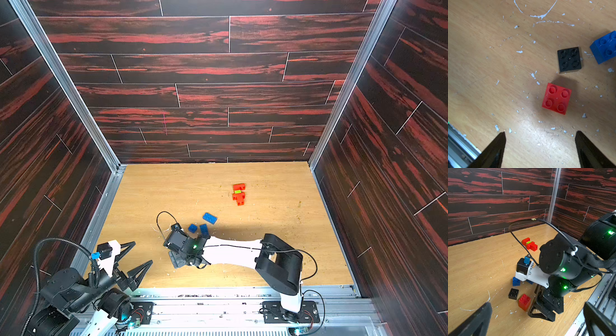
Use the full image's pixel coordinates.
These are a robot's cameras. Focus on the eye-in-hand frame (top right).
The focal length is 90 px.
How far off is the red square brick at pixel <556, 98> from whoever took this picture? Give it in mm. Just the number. 120
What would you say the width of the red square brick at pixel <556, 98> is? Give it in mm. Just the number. 31
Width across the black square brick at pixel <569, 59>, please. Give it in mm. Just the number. 32
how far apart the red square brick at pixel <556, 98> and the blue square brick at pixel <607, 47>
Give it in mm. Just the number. 101
